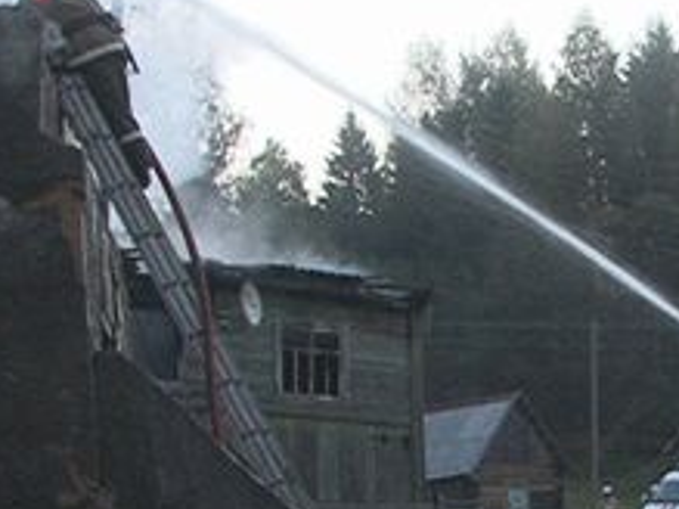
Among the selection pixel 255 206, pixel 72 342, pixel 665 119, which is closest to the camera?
pixel 72 342

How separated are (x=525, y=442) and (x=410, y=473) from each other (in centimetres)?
1775

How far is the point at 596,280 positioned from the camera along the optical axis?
6547 cm

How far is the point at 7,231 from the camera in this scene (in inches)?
301

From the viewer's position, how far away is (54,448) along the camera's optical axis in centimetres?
746

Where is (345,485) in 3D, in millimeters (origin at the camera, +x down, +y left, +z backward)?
(4233, -117, -32998)

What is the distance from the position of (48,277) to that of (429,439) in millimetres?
46784

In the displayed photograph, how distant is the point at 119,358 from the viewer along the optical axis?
7.62m

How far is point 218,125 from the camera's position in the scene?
59.8 feet

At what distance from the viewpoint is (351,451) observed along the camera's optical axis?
109ft

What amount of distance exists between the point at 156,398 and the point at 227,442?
115 inches

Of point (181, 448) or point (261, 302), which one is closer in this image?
point (181, 448)

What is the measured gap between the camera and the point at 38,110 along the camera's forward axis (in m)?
7.79

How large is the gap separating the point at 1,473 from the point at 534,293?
2366 inches

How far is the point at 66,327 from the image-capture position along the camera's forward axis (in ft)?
24.8

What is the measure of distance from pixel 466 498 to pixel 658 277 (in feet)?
59.2

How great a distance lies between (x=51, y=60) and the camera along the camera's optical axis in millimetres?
8453

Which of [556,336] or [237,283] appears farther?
[556,336]

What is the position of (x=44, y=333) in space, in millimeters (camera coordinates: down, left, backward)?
(327, 1191, -7539)

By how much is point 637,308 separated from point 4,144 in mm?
60326

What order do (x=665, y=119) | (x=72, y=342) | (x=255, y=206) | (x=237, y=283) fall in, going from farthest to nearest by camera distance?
1. (x=665, y=119)
2. (x=255, y=206)
3. (x=237, y=283)
4. (x=72, y=342)

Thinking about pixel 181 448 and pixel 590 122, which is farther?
pixel 590 122

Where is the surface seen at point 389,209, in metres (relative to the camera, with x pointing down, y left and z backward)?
(-1.69, -1.89, -68.08)
